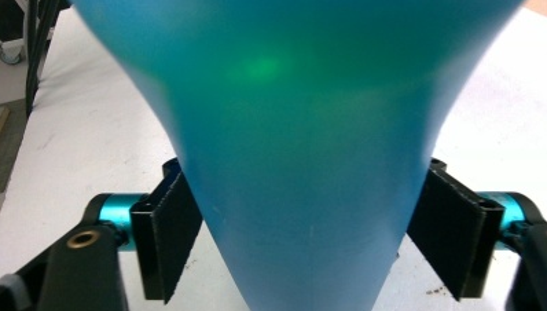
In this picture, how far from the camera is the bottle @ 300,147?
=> 4.6 cm
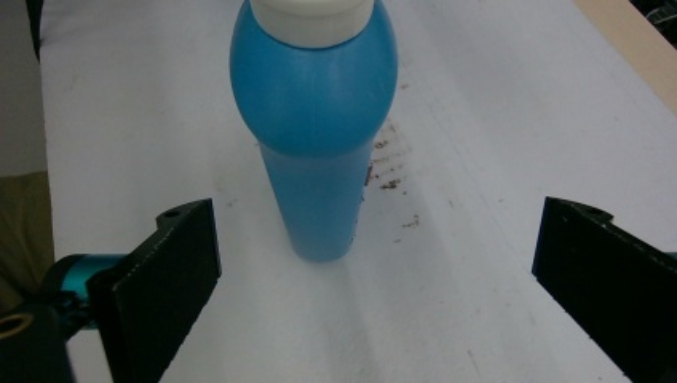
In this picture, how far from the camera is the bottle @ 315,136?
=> 10.0 cm
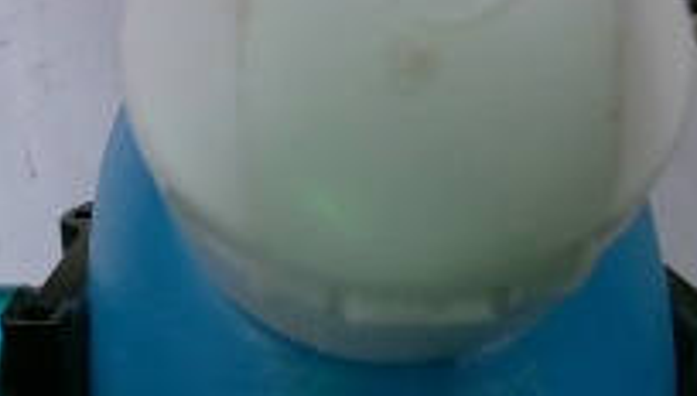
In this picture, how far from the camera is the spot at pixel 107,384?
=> 7.3 cm
